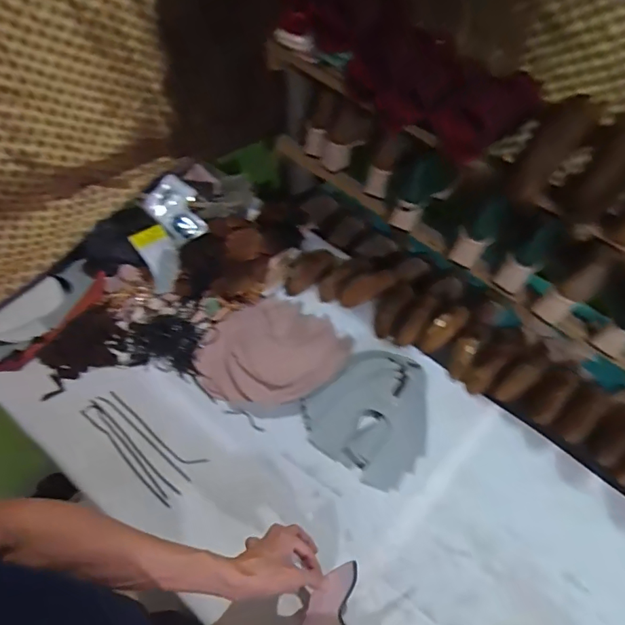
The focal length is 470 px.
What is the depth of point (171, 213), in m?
0.99
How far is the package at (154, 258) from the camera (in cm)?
93.8
